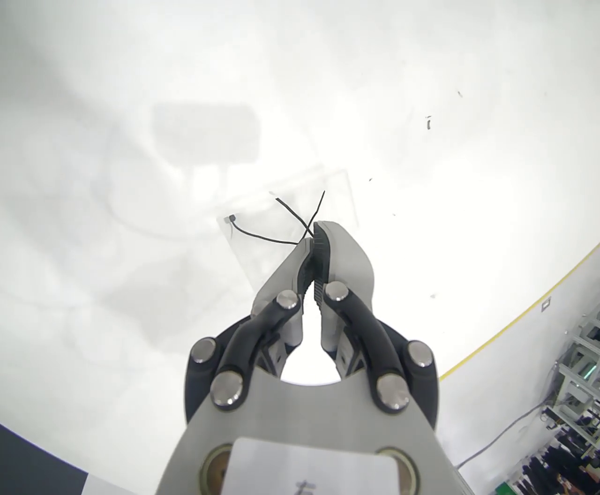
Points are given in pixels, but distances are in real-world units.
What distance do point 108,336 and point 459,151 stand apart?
1.262 ft

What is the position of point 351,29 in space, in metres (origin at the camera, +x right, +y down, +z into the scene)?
(0.036, -0.156, 0.162)

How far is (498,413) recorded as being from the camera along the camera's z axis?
8.154 ft

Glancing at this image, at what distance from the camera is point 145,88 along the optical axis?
13.9cm

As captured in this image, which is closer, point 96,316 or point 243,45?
point 243,45

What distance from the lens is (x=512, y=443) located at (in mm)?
3217

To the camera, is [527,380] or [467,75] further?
[527,380]

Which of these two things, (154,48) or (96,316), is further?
(96,316)

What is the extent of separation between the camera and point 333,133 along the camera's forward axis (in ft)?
0.605

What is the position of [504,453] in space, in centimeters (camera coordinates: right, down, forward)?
(342.8, 380.8, 328.3)

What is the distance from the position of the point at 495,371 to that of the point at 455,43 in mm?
2988

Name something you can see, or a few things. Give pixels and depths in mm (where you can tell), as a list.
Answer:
- white table (469, 70): 202 mm
- thin black zip tie (261, 237)
- faint clear rectangular sheet (338, 196)

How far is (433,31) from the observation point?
0.179 m

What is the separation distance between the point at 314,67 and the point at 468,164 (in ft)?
0.638

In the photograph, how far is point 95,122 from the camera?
0.135 meters

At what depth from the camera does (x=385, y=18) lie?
0.165 m

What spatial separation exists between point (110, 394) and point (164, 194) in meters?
0.215

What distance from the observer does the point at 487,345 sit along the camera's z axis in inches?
72.06
